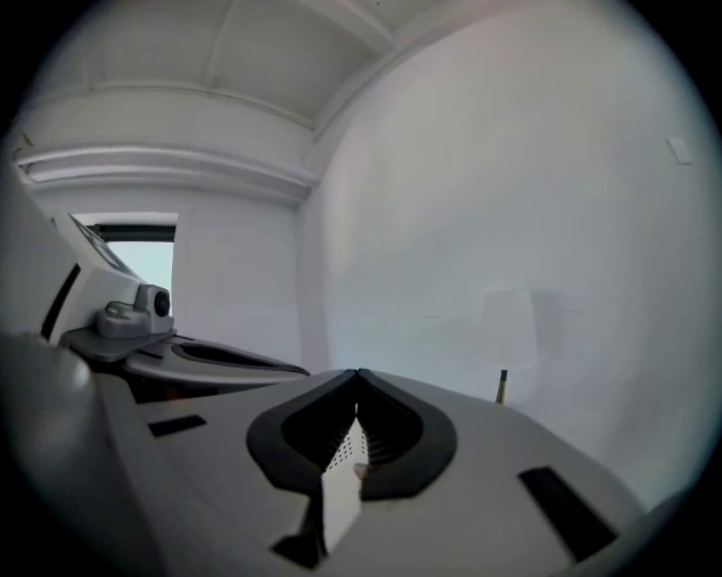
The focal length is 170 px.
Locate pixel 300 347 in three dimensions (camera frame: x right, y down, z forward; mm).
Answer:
(-582, 567, 1549)

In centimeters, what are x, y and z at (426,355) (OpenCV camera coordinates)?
(25.6, 26.3, 62.5)

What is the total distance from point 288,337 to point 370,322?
996 mm

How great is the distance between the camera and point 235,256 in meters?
1.214

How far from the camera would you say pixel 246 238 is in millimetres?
1273

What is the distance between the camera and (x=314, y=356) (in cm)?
133.7

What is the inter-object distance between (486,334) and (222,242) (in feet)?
5.550

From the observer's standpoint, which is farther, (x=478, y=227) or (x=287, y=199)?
(x=287, y=199)

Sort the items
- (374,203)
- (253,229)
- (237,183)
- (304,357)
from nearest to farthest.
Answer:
(374,203), (237,183), (253,229), (304,357)

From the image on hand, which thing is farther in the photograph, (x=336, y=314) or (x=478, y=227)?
(x=336, y=314)

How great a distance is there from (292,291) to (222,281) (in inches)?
23.71

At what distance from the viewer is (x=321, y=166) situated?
1.204 meters

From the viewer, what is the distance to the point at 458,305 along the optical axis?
1.763 ft

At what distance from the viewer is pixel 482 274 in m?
0.475

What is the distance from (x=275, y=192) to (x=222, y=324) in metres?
1.183

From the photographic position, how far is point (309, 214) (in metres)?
1.349

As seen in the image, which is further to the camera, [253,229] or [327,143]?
[253,229]

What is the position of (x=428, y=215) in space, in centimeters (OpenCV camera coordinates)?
(25.8, -27.8, 60.2)

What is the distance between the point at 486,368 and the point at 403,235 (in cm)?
58.5

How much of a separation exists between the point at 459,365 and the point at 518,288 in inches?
12.70

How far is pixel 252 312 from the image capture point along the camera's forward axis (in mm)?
1291

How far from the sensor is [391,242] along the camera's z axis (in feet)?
2.435

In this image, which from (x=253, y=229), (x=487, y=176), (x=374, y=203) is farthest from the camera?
(x=253, y=229)
